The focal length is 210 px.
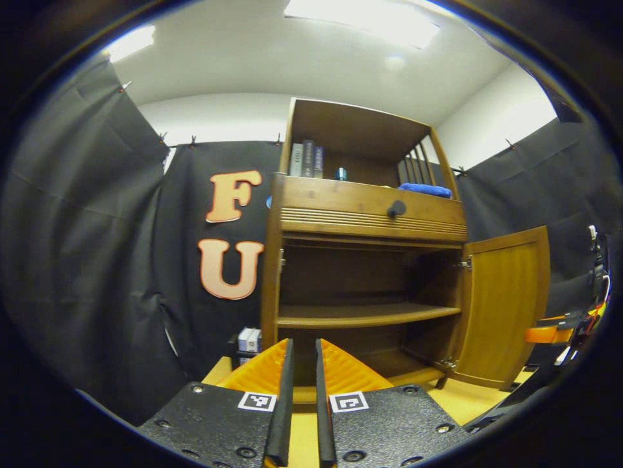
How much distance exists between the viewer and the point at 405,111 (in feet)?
6.23

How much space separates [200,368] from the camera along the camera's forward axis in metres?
0.78

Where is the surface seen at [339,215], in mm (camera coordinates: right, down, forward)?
(62, -47, 460)

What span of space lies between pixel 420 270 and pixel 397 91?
222.1cm

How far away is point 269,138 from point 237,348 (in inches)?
48.51

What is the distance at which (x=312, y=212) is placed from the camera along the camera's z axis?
0.45 meters

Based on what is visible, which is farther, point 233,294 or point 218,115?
point 218,115

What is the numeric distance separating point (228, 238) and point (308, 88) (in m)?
2.10

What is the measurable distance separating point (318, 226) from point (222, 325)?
775mm

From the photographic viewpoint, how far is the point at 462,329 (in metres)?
0.43

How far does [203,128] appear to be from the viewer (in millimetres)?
1527

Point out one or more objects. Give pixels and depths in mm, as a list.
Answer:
- blue cloth (426, 190): 547 mm
- round dark knob (396, 208): 446 mm
- cabinet (368, 273): 780 mm

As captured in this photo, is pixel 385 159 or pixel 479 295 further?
pixel 385 159

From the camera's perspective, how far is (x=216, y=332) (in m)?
0.83

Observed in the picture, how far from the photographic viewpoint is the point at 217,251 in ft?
2.88

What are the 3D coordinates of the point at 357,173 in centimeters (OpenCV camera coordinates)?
(21.2, -31.8, 90.7)

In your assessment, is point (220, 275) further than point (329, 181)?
Yes

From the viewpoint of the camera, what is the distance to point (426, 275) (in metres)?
0.68
